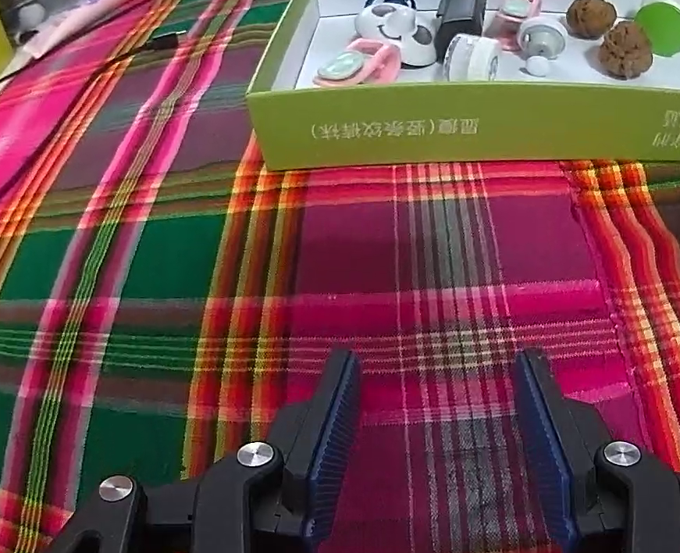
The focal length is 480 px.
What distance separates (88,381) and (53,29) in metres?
0.351

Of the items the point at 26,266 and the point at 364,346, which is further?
the point at 26,266

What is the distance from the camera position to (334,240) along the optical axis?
15.9 centimetres

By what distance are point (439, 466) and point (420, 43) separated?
181 millimetres

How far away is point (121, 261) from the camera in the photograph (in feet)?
0.561

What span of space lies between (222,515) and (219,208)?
0.128 meters

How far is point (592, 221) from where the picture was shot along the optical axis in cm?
14.6

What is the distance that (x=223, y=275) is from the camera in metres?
0.159

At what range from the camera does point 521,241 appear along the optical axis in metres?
0.147

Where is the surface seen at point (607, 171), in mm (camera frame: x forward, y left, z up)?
(156, -99, 39)

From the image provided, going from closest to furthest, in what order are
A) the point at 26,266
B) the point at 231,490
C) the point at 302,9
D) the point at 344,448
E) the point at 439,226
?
the point at 231,490, the point at 344,448, the point at 439,226, the point at 26,266, the point at 302,9

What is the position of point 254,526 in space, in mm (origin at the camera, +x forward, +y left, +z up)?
(71, 16, -41)

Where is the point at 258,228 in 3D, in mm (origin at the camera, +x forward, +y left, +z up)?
(168, 29, 16)

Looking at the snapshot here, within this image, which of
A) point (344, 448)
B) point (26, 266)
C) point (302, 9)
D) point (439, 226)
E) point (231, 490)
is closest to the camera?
point (231, 490)

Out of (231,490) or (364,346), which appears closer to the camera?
(231,490)

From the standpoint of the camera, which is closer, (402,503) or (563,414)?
(563,414)

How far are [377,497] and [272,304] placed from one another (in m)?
0.067

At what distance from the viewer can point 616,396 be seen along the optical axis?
111 millimetres

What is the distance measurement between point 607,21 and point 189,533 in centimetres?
27.6

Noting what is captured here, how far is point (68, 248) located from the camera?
18.1 cm

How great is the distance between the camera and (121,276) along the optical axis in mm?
167

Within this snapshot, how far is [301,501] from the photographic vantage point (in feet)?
0.250

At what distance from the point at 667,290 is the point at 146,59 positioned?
310 millimetres
